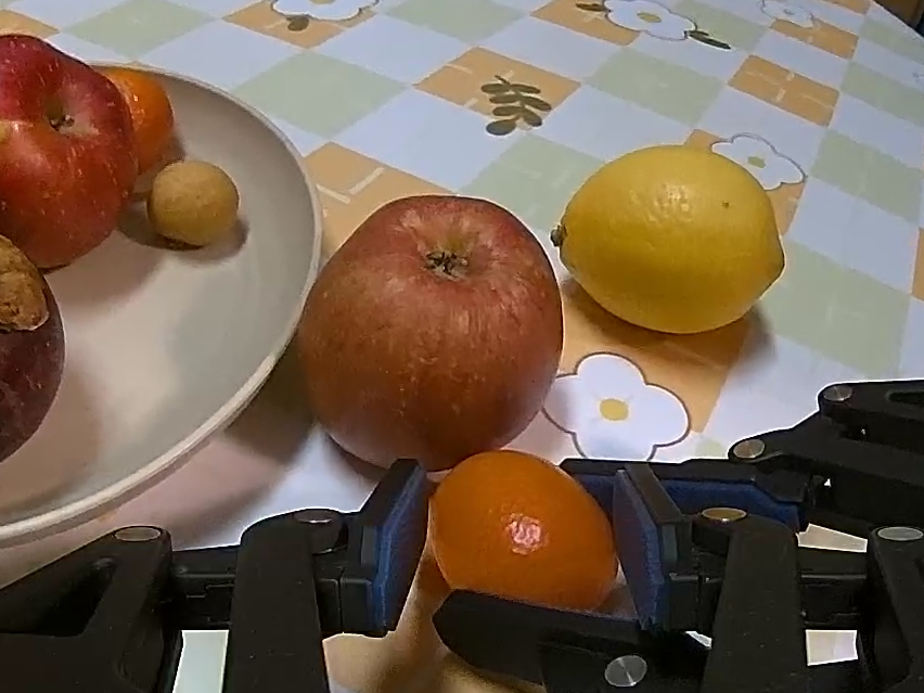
After mirroring the image left-to-right, would the red apple located at column 26, row 133 sit to the left or right of the lemon located at column 670, row 236?
right
Someone meant to say 'the right one' of the red apple located at column 26, row 133 and the lemon located at column 670, row 236, as the camera sees them, but said 'the left one' by mistake. Which did they intend, the red apple located at column 26, row 133 or the lemon located at column 670, row 236?
the lemon
